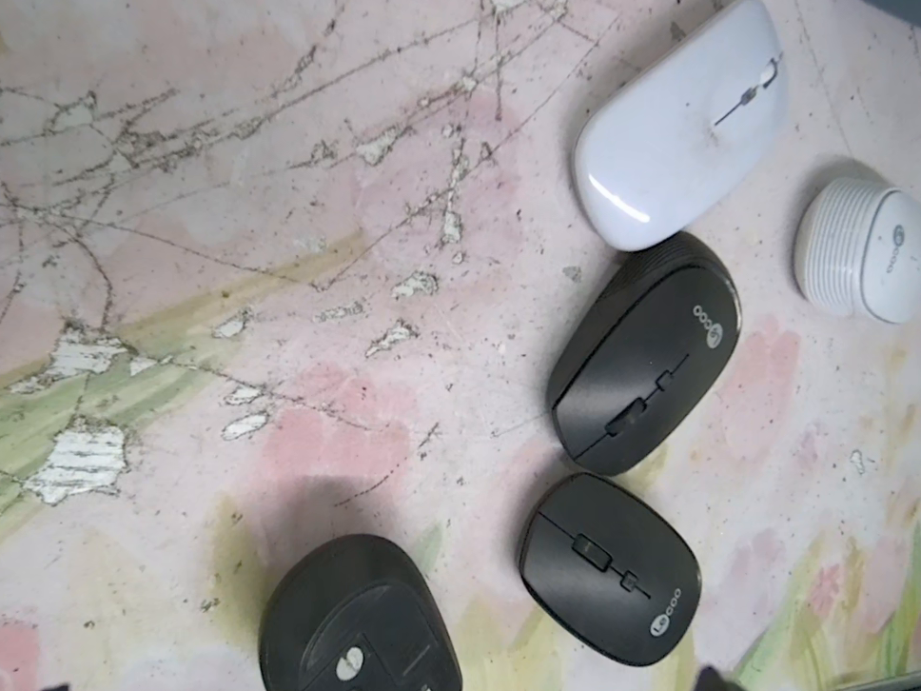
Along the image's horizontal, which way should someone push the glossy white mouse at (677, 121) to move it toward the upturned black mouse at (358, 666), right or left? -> left
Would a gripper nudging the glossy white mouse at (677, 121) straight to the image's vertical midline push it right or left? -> left
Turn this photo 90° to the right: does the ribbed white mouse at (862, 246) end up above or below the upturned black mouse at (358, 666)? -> below
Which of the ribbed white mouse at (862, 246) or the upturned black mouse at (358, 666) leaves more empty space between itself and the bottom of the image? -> the ribbed white mouse
